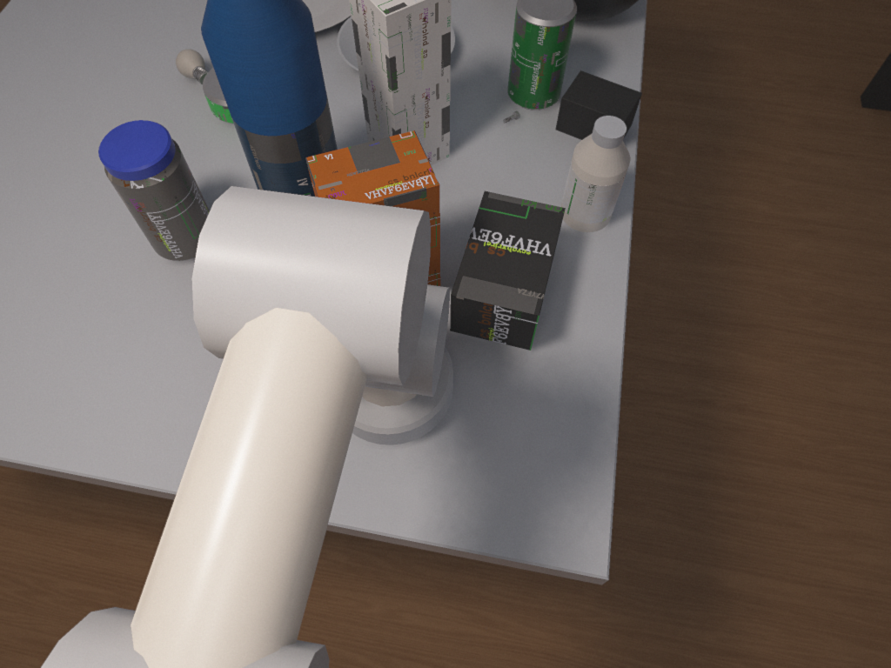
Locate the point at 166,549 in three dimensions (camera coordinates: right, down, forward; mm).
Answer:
(-114, 88, 268)

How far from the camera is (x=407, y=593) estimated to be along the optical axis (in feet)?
4.143

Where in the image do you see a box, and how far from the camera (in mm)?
(505, 270), 608 mm

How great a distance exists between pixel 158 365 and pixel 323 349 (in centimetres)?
40.9

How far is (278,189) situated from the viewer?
24.91 inches

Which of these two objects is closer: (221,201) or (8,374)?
(221,201)

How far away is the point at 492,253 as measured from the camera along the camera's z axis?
24.32 inches

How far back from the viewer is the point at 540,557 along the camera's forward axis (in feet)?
1.803

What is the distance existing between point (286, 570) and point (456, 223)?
0.507m

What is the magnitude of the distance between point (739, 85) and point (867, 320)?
822mm

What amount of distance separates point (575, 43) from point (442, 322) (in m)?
0.547

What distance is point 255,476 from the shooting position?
27.0 cm

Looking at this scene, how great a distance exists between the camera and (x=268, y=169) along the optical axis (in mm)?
610

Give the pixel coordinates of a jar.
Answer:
[156,186]

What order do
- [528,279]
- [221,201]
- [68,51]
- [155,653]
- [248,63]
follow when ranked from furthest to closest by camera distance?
[68,51]
[528,279]
[248,63]
[221,201]
[155,653]

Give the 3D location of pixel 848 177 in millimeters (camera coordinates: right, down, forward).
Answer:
(1095, -426, 1784)

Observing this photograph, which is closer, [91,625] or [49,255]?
[91,625]

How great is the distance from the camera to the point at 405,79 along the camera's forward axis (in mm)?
638

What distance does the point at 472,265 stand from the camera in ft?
2.004
